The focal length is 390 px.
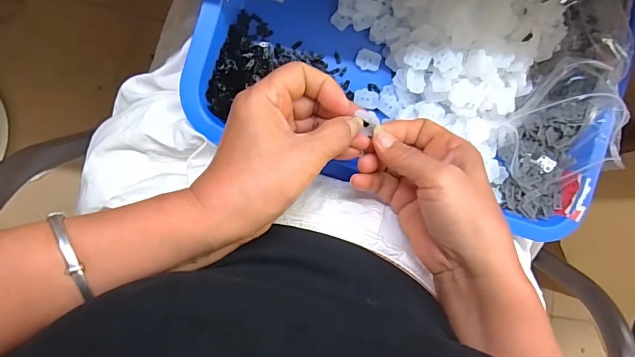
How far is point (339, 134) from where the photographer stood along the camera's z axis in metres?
0.251

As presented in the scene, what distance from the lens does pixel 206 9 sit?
1.012ft

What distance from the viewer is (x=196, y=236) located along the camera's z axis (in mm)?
218

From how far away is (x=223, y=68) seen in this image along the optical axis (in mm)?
334

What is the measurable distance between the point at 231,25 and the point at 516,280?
0.957 feet

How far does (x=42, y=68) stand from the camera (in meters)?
0.860

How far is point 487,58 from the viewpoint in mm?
317

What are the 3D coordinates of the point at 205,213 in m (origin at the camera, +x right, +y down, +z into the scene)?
(-0.062, 0.019, 0.219)

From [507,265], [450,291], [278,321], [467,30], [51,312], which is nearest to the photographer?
[278,321]

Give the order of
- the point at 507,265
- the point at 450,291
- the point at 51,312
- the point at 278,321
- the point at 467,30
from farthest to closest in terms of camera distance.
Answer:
1. the point at 467,30
2. the point at 450,291
3. the point at 507,265
4. the point at 51,312
5. the point at 278,321

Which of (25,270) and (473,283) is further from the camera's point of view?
(473,283)

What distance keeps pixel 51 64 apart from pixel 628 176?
112.8 centimetres

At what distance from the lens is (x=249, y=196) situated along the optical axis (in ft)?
0.722

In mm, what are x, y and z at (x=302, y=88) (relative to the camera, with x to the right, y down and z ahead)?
(-10, -58, 253)

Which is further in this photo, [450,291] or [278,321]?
[450,291]

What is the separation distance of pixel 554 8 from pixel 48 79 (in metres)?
0.959

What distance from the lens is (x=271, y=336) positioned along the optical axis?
6.67 inches

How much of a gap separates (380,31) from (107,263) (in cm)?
27.7

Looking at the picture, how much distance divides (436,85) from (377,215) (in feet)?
0.407

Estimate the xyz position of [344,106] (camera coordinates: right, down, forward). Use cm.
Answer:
(1.7, -4.7, 25.8)

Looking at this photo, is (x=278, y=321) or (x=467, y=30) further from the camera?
(x=467, y=30)

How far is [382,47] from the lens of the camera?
0.357 metres

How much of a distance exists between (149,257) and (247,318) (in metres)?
0.075
